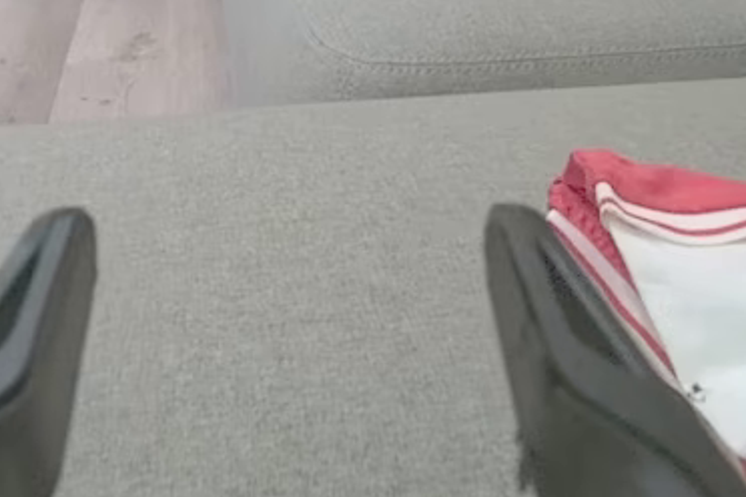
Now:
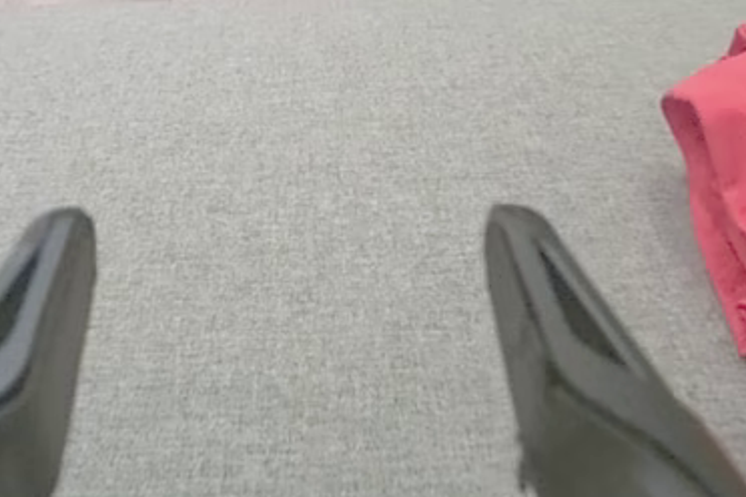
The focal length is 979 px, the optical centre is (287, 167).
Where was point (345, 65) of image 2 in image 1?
[199, 198]
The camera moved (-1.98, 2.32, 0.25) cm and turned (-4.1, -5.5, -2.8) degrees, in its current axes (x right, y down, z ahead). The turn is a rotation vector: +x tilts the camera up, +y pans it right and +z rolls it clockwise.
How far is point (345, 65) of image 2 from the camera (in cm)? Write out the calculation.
Match in image 1: (199, 198)
Lens distortion: small
Corrected for the turn = (199, 198) rotated by (4.1, 5.5, 2.8) degrees = (294, 126)
Disparity in y = 126 - 65 = 61 px
Pixels from centre = 126 - 167 = -41 px
Depth = (focal length × move down - pixels from centre × move ahead) / disparity = (979 × 2.32 - (-41) × 0.25) / 61 = (2271.28 - (-10.25)) / 61 = 2281.53 / 61 = 37.4 cm
